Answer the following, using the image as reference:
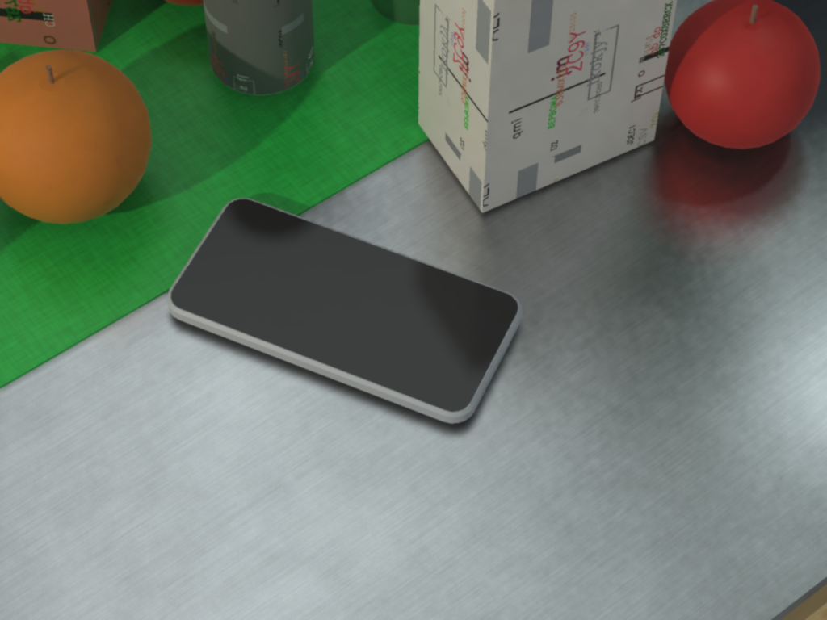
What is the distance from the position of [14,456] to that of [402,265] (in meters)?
0.197

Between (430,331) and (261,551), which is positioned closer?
(261,551)

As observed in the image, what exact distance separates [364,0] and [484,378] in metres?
0.249

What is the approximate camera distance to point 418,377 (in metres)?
0.869

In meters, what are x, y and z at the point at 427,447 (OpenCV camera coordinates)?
(0.006, 0.061, 0.859)

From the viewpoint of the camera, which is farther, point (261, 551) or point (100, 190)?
point (100, 190)

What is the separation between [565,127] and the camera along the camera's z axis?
91.4 cm

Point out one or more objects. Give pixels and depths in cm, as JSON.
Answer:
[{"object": "phone", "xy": [346, 309], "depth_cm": 89.0}]

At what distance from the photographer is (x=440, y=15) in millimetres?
881

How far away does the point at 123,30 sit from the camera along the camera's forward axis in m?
1.003

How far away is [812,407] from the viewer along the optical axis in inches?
34.36

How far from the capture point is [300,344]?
87.9 cm

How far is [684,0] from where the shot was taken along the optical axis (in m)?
1.020

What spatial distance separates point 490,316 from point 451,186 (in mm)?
87

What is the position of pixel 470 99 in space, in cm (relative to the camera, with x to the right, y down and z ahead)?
(2.6, -9.6, 88.8)

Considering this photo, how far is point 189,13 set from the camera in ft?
3.315

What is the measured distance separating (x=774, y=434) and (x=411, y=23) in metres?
0.296

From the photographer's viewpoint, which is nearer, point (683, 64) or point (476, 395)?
point (476, 395)
